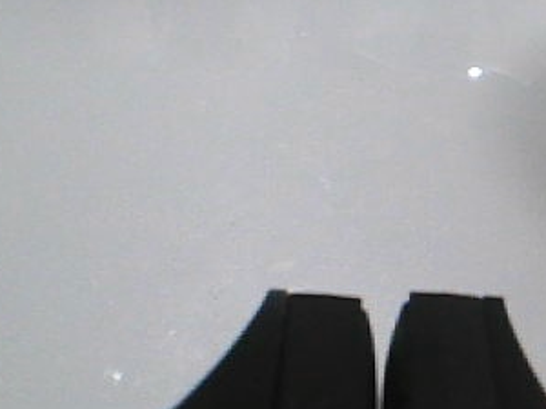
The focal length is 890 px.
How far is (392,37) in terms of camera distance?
0.565m

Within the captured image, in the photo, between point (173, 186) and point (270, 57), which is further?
point (270, 57)

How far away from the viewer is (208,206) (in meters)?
0.467

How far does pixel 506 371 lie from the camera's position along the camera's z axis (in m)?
0.100

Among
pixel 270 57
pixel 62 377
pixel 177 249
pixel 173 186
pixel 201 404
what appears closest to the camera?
pixel 201 404

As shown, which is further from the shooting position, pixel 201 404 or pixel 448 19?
pixel 448 19

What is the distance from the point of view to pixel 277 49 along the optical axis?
56.6 centimetres

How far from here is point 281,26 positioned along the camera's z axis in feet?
1.917

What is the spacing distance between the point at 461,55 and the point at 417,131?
0.080 metres

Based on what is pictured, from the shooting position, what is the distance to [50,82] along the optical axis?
1.838 feet

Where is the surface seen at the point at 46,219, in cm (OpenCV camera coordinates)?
(-11.3, 0.7, 47.2)

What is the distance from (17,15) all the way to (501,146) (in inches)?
13.37

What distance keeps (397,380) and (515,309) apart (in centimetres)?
31.3

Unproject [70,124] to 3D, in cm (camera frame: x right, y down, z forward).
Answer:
(-11.5, -4.6, 52.9)

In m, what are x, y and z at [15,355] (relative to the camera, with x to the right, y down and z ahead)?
(-0.111, 0.065, 0.411)

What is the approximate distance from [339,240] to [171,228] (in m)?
0.085

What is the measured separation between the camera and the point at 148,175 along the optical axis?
1.605 ft

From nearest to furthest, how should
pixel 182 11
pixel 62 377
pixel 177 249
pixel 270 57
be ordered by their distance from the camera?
pixel 62 377
pixel 177 249
pixel 270 57
pixel 182 11

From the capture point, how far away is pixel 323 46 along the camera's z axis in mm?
565

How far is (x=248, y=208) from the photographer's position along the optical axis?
0.463 m

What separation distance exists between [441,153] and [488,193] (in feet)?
0.132

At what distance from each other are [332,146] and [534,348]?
0.167 meters

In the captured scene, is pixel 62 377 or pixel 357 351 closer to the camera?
pixel 357 351
